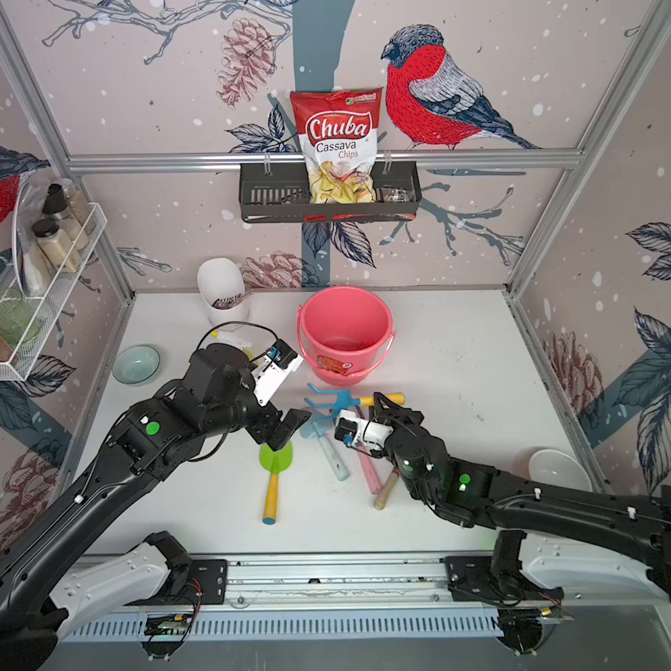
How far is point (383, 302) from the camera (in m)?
0.967
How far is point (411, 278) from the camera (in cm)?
126.6
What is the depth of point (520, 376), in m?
1.044
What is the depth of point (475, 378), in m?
1.046
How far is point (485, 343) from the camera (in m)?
1.116
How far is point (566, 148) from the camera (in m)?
0.954
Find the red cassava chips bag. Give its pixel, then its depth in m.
(339, 145), 0.835 m
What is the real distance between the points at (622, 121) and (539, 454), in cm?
72.6
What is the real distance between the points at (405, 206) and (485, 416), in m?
0.528
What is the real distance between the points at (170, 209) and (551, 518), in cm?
102.8
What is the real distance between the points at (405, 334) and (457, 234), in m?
0.332
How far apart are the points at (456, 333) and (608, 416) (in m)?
0.388
